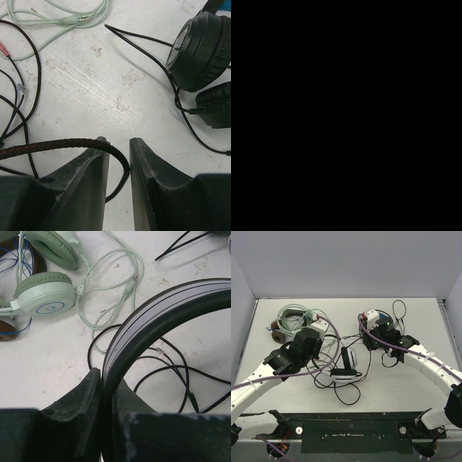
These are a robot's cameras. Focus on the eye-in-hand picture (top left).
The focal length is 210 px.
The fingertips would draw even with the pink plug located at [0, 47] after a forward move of 0.206 m.
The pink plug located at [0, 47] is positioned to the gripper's left.
